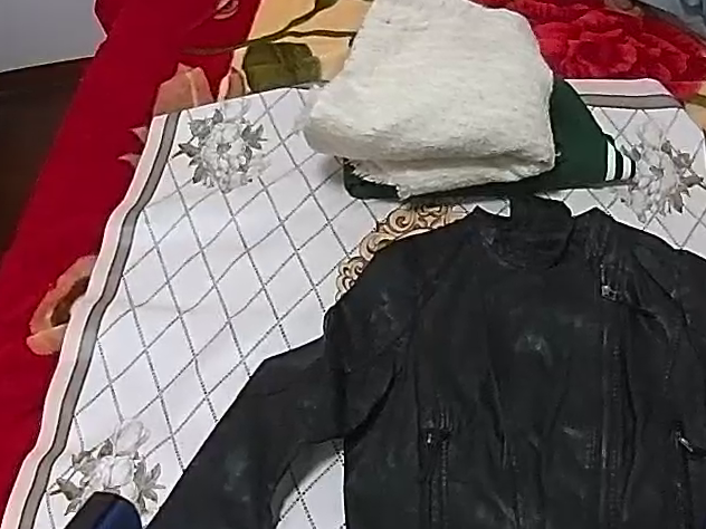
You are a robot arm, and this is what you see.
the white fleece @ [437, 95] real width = 27.4 centimetres
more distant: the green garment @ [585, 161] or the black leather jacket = the green garment
